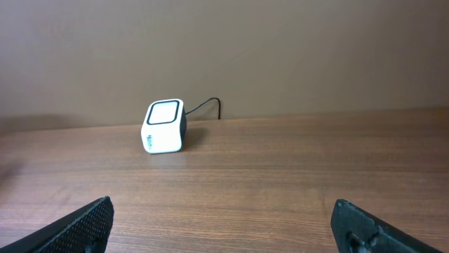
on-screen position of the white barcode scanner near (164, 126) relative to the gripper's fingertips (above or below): Above.
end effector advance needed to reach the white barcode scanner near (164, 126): 37.9 centimetres.
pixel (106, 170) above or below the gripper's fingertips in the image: Above.
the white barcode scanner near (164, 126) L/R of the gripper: Left.
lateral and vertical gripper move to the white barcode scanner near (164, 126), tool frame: 12.9 centimetres left and 13.7 centimetres down.
